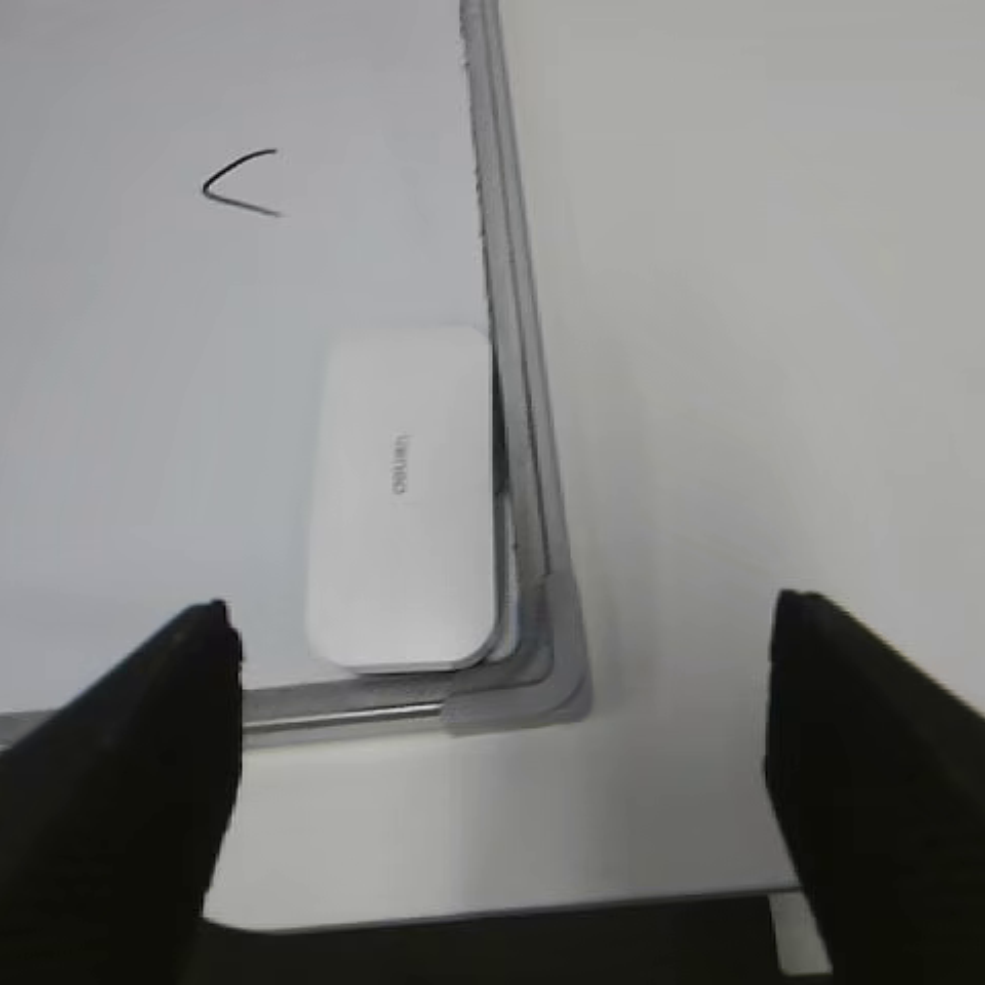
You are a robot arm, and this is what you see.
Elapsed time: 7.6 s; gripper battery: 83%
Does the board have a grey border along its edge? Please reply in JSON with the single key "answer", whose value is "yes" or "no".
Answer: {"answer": "yes"}
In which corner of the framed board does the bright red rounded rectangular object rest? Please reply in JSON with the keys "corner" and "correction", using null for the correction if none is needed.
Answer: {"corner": "lower right", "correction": "The rounded rectangular object is white, not bright red."}
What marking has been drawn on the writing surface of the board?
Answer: A dark angled line has been drawn, resembling a sideways V or a less-than sign.
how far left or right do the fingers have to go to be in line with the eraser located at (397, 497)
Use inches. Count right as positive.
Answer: -1.2
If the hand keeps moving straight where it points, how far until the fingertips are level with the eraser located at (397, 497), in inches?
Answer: 8.0
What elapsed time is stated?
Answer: The stated elapsed time is 7.6 s.
